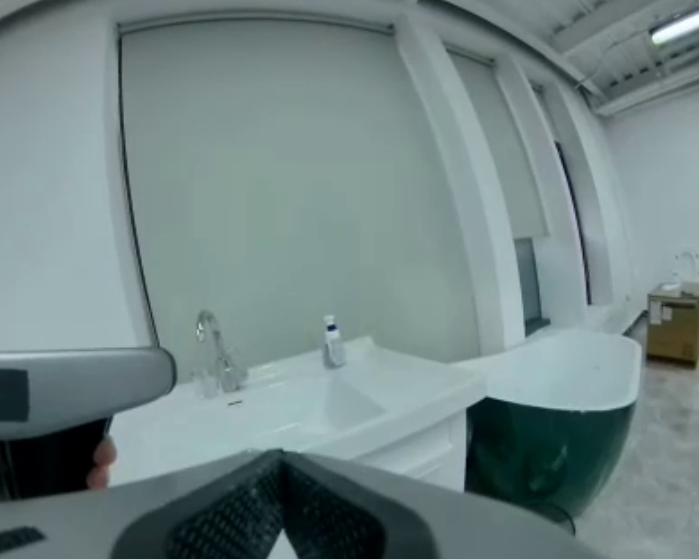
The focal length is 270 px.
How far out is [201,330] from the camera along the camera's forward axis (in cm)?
55.6

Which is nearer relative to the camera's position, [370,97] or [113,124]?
[113,124]

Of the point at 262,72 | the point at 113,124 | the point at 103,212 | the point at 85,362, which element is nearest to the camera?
the point at 85,362

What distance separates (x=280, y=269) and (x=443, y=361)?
34.68 inches

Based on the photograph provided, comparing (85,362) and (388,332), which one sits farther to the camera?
(388,332)

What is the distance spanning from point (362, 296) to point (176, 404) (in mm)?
791

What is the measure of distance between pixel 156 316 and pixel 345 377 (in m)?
0.673

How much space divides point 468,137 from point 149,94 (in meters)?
1.473

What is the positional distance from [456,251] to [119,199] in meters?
1.461

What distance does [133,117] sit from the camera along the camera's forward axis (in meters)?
0.810

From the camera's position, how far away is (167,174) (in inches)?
33.44

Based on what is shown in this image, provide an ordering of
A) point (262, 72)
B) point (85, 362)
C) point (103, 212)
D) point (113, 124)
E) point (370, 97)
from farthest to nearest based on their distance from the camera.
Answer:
point (370, 97), point (262, 72), point (113, 124), point (103, 212), point (85, 362)

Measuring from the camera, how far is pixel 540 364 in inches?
46.79

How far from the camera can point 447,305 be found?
1.309m

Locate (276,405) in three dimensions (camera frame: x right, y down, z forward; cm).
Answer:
(-18.6, 33.5, 64.7)

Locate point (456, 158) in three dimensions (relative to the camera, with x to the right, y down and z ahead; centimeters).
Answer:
(55.7, -62.6, 137.2)

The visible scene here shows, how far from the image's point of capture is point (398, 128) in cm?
132.6

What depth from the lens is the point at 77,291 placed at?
0.554m

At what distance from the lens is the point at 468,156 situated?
4.321ft

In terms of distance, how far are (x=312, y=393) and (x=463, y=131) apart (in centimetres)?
141.1

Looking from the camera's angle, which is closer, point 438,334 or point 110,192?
point 110,192

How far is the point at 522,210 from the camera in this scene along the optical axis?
172.0 centimetres

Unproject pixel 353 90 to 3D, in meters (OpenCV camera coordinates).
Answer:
(0.052, -0.935, 1.251)
